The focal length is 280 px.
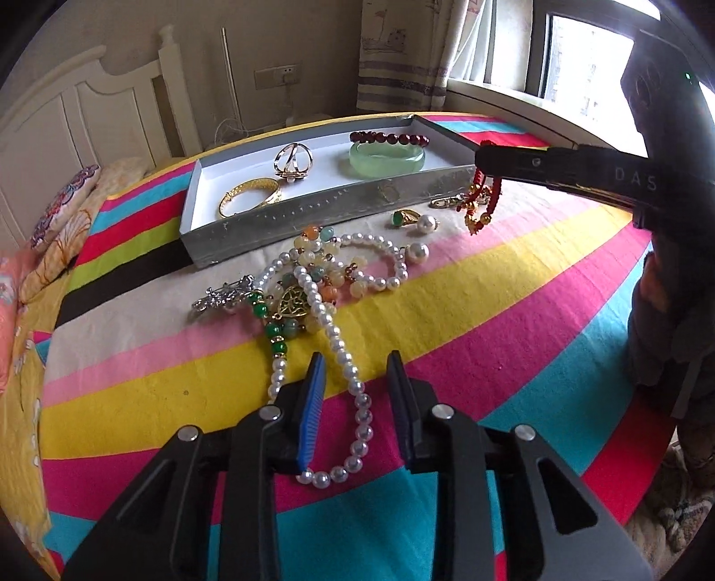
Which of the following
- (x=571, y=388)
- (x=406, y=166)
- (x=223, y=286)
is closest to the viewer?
(x=571, y=388)

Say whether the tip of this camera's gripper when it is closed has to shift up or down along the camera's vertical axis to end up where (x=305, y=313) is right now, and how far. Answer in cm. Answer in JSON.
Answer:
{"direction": "up", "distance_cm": 2.4}

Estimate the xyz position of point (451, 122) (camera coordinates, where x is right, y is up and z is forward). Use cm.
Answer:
(17.5, 31.4, 41.4)

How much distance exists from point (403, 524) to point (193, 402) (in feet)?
0.384

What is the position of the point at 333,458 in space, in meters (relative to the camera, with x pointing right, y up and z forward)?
(-0.010, -0.071, 0.104)

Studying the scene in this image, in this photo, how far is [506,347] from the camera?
5.30 inches

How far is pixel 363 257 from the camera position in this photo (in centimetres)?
18.1

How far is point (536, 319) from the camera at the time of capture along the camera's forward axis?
14.5 cm

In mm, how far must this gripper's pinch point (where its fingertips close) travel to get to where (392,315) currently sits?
37

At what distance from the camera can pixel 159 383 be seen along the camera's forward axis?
123 millimetres

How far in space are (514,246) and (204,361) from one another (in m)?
0.227

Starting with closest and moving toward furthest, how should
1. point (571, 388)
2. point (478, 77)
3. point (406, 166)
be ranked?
1. point (571, 388)
2. point (406, 166)
3. point (478, 77)

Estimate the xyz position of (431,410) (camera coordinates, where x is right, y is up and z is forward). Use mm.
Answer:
(22, -34, 74)

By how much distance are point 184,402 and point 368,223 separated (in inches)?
6.83

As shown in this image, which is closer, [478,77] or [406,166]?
[406,166]

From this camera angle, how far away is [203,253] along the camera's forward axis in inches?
6.67

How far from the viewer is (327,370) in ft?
0.429

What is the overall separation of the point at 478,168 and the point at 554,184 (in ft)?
0.161

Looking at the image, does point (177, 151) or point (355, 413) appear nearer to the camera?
point (355, 413)

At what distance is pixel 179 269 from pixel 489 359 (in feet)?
0.721

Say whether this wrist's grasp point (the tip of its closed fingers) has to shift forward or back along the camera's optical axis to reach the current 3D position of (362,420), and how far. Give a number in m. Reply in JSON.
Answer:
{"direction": "back", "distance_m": 0.019}

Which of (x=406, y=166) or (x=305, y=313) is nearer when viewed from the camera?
(x=305, y=313)

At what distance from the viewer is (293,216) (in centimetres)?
18.2

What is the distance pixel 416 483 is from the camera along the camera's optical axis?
3.74 inches

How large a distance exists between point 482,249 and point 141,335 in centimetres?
24.9

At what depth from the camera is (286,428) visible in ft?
0.238

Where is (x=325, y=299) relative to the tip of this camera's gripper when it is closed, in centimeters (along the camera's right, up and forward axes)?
(-1.7, 3.2, 1.9)
